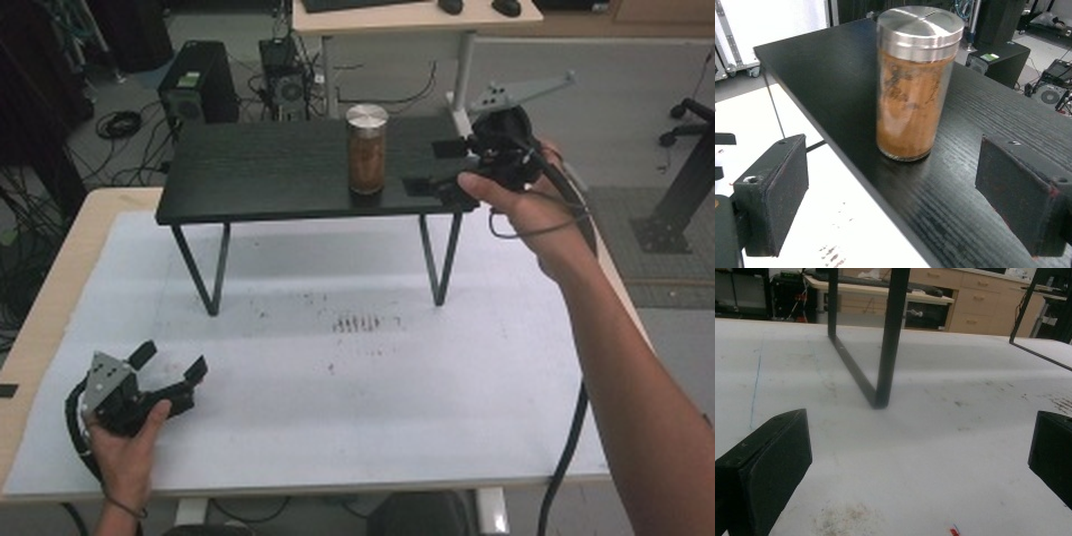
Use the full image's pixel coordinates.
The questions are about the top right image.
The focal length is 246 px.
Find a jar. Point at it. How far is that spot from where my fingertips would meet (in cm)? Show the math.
Where the fingertips would meet: at (888, 154), depth ≈ 11.2 cm
Jar: at (917, 81), depth ≈ 14.2 cm
Forward = object depth − fingertip depth = 14.2 − 11.2 = 3.0 cm
Right of the fingertips ≈ 1.9 cm
Down from the fingertips ≈ -4.0 cm
Straight-line distance = √(forward² + right² + down²) = √(3.0² + 1.9² + (-4.0)²) = 5.3 cm
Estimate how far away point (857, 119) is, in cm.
23.0
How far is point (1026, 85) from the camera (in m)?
1.367
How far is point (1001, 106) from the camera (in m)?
0.244
